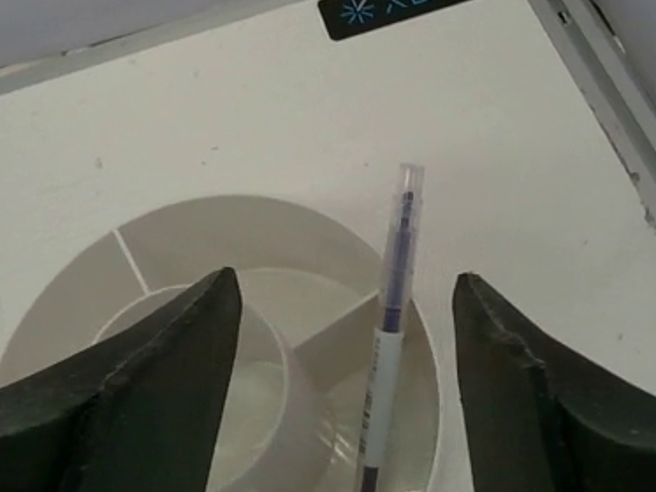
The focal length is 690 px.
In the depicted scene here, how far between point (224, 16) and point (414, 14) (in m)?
0.120

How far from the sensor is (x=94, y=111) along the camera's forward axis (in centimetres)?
39.0

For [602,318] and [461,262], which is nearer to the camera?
[602,318]

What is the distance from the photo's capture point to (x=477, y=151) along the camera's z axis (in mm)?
347

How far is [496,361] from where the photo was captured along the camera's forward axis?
0.105m

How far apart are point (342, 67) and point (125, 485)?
320 millimetres

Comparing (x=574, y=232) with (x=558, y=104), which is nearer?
(x=574, y=232)

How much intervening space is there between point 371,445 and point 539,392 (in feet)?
0.492

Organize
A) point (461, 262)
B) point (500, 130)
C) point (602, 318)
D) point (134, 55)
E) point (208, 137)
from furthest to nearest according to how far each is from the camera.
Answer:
point (134, 55), point (208, 137), point (500, 130), point (461, 262), point (602, 318)

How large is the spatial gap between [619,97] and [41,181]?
1.043 ft

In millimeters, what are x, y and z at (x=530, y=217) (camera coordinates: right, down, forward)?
(99, -14, 329)

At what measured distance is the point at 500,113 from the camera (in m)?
0.354

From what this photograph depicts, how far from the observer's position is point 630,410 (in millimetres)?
76

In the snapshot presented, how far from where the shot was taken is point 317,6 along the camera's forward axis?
40.0 centimetres

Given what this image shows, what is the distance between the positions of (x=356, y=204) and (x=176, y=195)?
0.094 meters

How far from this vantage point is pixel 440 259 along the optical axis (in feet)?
1.074

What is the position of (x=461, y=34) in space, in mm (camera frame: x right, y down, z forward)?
(75, -119, 378)

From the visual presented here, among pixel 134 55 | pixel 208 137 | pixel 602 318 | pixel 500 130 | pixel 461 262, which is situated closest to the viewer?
pixel 602 318

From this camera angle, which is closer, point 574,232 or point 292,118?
point 574,232

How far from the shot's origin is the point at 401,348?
215 millimetres

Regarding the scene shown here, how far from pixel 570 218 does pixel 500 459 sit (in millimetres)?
245

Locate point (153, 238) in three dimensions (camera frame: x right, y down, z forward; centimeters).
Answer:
(-6.2, -0.3, 25.2)

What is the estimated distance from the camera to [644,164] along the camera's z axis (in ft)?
1.134
